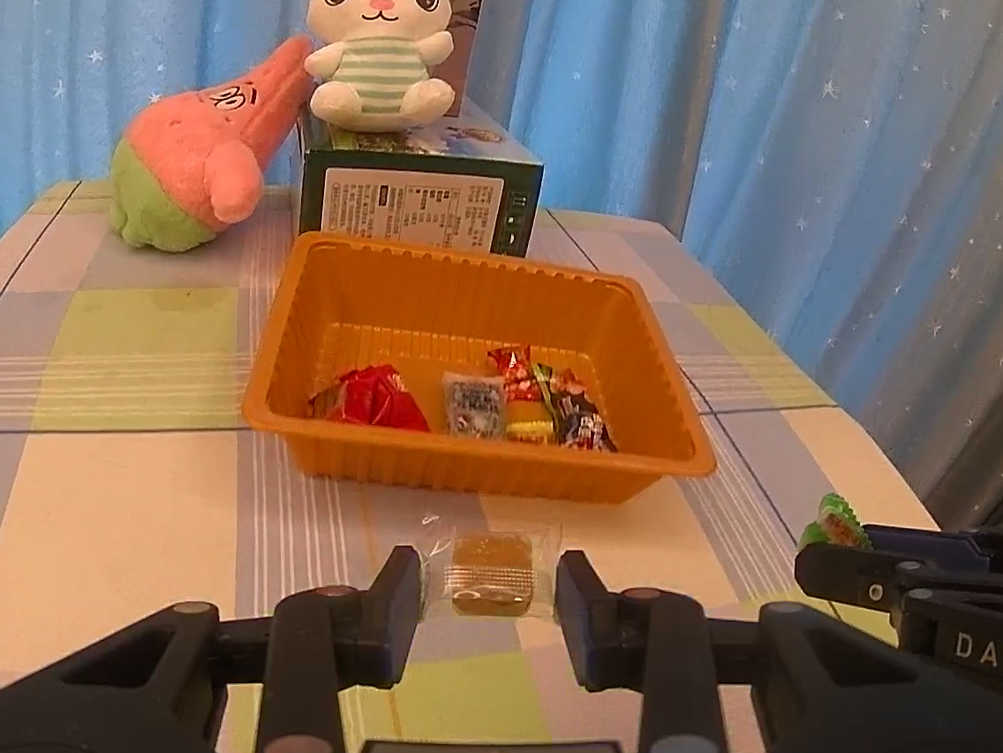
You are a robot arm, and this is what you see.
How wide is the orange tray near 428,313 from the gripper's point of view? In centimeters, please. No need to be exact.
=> 27 centimeters
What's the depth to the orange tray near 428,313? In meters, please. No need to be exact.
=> 0.51 meters
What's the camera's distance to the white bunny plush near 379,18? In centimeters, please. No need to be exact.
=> 46 centimeters
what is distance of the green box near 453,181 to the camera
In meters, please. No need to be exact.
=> 0.53 meters
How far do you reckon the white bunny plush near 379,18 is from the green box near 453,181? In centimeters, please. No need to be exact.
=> 15 centimeters
